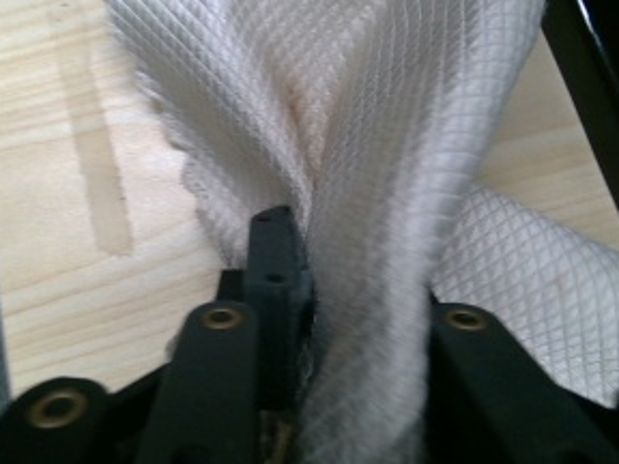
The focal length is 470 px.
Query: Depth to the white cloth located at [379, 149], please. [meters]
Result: Roughly 0.086 meters from the viewpoint.
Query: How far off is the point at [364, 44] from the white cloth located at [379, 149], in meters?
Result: About 0.030 meters apart.
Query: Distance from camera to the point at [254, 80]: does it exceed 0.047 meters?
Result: yes
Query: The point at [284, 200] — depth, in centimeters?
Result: It's 9.7 centimeters away.
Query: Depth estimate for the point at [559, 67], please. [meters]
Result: Estimated at 0.128 meters.
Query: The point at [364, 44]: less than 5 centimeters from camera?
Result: no
